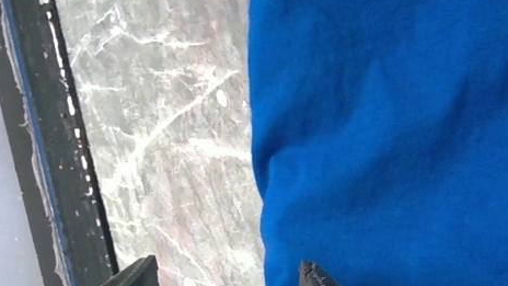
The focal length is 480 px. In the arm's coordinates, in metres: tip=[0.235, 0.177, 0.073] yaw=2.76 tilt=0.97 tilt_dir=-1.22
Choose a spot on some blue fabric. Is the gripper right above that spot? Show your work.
Blue fabric: at (474, 80)
Spot straight below the gripper: (289, 251)
Error right in the picture ≈ 0.053 m
Error up in the picture ≈ 0.058 m
Picture right, in the arm's axes = (cos(yaw), sin(yaw)) = (cos(2.76), sin(2.76)) = (-0.928, 0.372)
Picture up, in the arm's axes = (-sin(yaw), cos(yaw)) = (-0.372, -0.928)
Move = error right × picture right + error up × picture up = 0.053 × (-0.928, 0.372) + 0.058 × (-0.372, -0.928) = (-0.071, -0.034) m
Goal = tip + move = (0.235, 0.177) + (-0.071, -0.034) = (0.164, 0.143) m
Distance to move = √((-0.071)² + (-0.034)²) = 0.079 m
Lined up (within 0.02 m)? 0.079 ≥ 0.02, so no
